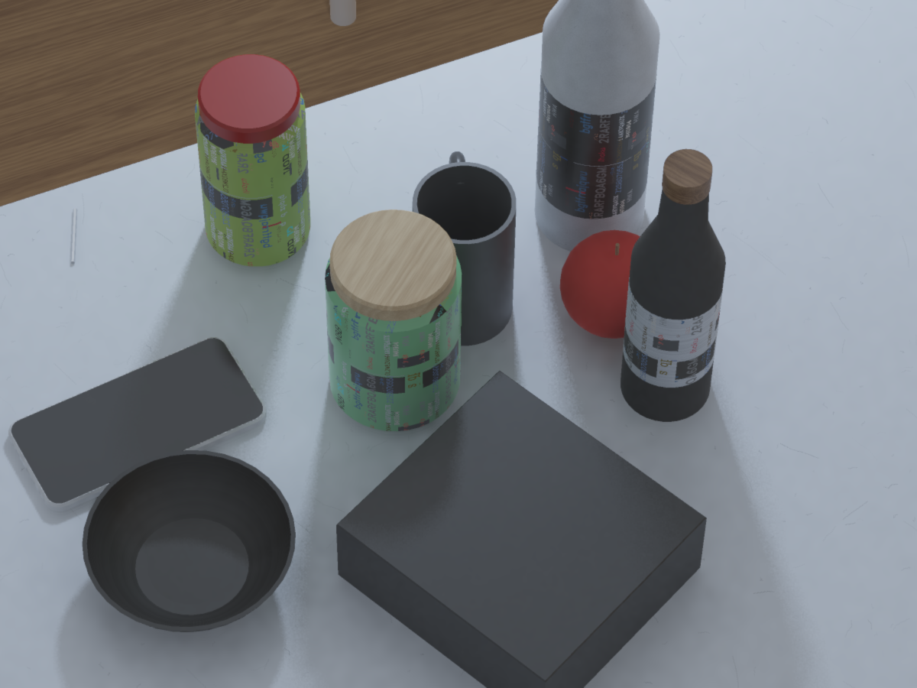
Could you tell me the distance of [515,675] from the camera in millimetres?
1980

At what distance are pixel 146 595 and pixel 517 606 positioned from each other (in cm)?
24.4

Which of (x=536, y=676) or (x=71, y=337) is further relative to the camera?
(x=71, y=337)

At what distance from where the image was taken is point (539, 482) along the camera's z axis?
204.0 cm

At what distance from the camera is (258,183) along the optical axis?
2132 mm

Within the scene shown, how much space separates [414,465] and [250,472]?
0.109 m

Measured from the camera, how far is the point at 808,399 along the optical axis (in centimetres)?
215.3

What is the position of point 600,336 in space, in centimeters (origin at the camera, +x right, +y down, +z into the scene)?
(9.5, -0.5, 216.5)

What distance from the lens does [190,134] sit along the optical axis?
133.84 inches

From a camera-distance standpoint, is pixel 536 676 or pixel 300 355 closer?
pixel 536 676

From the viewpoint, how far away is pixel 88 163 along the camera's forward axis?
3.375 metres

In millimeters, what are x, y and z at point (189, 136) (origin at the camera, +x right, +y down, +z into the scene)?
(-282, -218, 3398)

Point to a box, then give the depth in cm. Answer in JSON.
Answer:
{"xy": [520, 543], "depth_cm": 201.3}

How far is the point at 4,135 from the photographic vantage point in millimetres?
3396

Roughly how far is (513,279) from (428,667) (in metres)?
0.284

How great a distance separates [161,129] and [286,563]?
1.432m

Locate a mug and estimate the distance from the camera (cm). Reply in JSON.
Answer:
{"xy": [476, 239], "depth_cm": 208.6}

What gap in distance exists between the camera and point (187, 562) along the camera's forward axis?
81.51 inches
